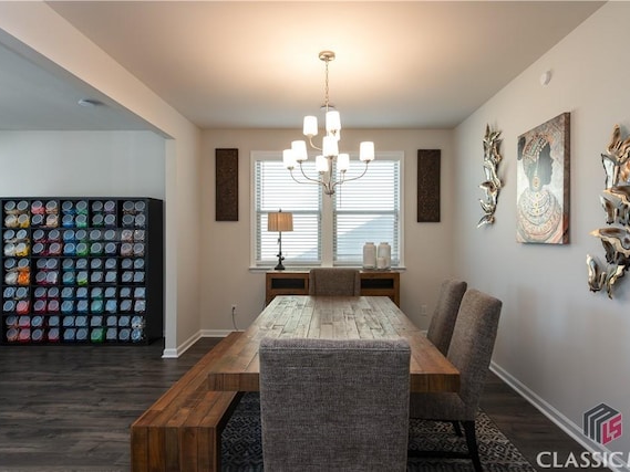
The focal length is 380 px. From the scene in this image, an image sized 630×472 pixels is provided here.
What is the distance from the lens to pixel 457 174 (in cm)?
461

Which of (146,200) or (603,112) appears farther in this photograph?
(146,200)

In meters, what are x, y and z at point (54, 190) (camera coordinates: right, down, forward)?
(-3.27, -0.57, 4.88)

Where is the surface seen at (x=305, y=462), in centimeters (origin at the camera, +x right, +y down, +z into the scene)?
(-4, 83, 140)

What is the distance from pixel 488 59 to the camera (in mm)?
2837

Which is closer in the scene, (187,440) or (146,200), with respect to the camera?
(187,440)

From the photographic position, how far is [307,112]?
160 inches

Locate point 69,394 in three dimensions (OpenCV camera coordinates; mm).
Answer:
(-1990, 1283, 3146)

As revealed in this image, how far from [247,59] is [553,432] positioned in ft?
10.8

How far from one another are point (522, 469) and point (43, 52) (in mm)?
3536

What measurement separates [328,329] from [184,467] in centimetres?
97

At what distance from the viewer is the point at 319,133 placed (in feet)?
15.6

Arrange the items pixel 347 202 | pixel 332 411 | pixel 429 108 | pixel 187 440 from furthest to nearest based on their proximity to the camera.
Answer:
pixel 347 202 > pixel 429 108 > pixel 187 440 > pixel 332 411

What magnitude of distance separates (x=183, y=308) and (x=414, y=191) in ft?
10.1

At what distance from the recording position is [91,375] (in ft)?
11.7

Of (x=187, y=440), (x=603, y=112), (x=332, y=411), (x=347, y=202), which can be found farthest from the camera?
(x=347, y=202)

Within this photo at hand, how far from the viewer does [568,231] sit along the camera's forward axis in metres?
2.44

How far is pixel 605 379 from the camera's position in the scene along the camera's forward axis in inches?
84.3

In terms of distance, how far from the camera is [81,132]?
4860mm

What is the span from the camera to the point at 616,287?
2.04 meters

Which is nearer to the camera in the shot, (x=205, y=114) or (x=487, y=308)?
(x=487, y=308)

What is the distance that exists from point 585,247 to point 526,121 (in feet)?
3.97

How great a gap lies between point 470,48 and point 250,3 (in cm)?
152
